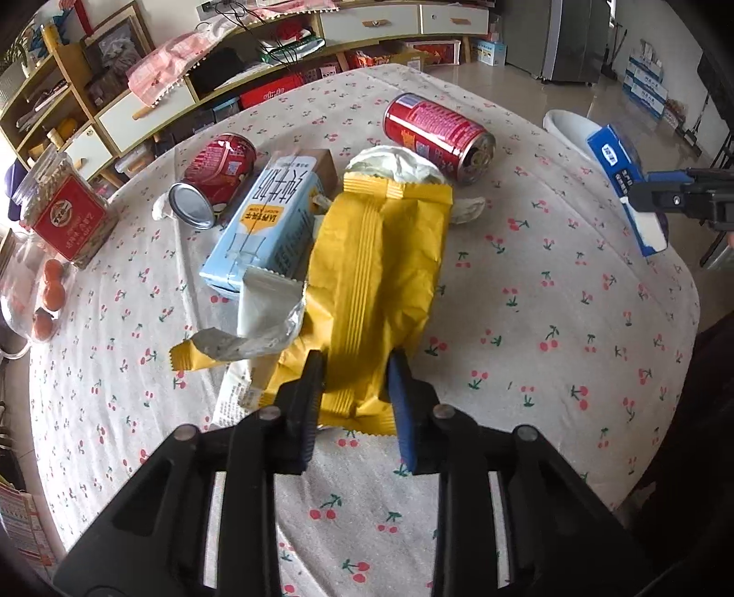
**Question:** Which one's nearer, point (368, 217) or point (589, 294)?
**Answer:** point (368, 217)

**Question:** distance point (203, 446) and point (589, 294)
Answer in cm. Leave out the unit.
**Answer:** 22.5

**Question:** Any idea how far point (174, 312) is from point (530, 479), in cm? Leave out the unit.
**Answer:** 22.0

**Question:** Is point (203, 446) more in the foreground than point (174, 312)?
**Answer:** yep

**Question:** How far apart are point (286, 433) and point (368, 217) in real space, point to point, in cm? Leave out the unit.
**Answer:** 8.9

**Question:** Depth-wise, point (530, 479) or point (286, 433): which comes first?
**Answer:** point (530, 479)

